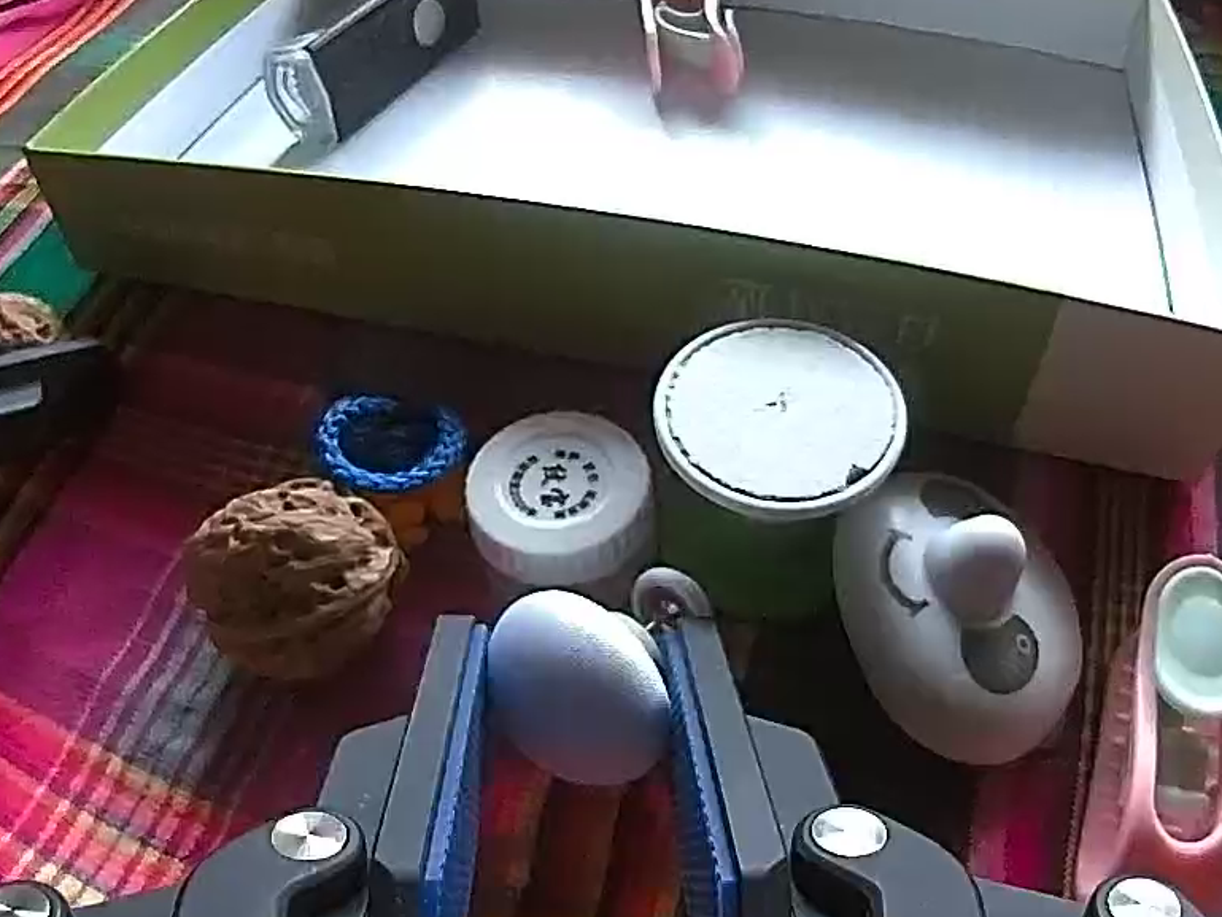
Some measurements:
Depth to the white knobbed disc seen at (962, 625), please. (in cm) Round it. The camera is 12 cm from the white knobbed disc seen at (962, 625).
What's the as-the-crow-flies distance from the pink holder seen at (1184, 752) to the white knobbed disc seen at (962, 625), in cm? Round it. 4 cm
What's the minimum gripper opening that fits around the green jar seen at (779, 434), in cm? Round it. That'd be about 3 cm.
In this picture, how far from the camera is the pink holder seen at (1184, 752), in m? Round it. 0.10 m from the camera.
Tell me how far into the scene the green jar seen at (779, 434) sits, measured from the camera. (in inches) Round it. I'd estimate 5 in.
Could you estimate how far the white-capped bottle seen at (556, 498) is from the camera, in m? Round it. It's roughly 0.14 m from the lens.
